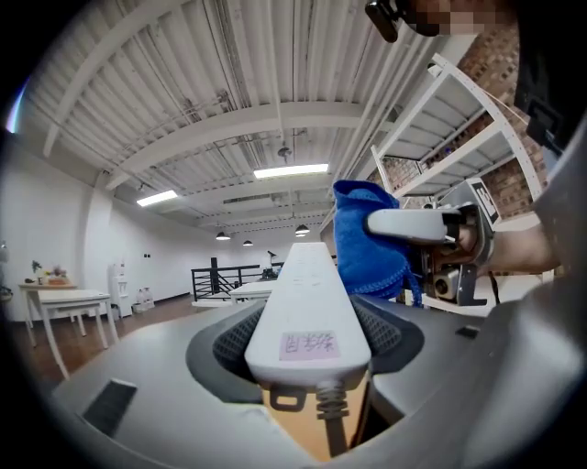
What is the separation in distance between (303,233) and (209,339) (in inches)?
162.67

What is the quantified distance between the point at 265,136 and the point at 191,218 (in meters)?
3.754

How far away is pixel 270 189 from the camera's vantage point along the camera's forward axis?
2991 millimetres

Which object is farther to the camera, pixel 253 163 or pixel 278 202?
pixel 278 202

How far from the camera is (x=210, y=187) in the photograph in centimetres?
286.8

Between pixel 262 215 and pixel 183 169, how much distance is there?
244.1cm

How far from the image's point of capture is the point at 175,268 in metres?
3.032

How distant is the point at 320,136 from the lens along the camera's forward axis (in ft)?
6.491

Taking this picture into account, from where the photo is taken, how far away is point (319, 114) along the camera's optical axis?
128.9cm

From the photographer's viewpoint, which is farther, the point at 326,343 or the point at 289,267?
the point at 289,267

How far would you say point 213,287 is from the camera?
3103mm

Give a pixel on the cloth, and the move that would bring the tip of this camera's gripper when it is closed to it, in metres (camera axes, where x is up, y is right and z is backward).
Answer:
[369,246], offset (0.041, 0.046, 0.008)

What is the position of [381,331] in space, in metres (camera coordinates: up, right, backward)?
(-0.057, 0.045, -0.062)

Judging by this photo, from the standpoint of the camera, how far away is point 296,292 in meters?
0.102

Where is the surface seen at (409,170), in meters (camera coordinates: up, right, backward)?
(0.774, 1.384, -1.415)

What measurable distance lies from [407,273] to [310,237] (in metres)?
4.654

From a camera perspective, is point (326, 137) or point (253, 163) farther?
point (253, 163)

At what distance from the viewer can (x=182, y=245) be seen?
3.428m
